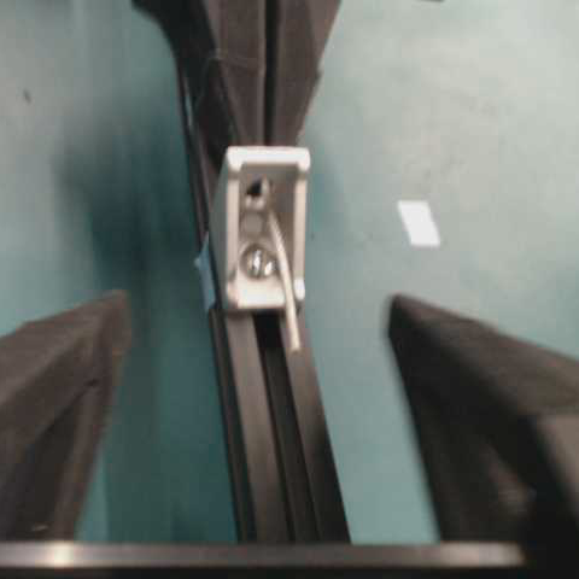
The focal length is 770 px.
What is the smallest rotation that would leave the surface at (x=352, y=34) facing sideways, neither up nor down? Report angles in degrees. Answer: 90
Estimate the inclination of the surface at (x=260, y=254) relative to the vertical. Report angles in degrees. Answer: 80
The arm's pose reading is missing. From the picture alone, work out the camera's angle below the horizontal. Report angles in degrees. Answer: 54
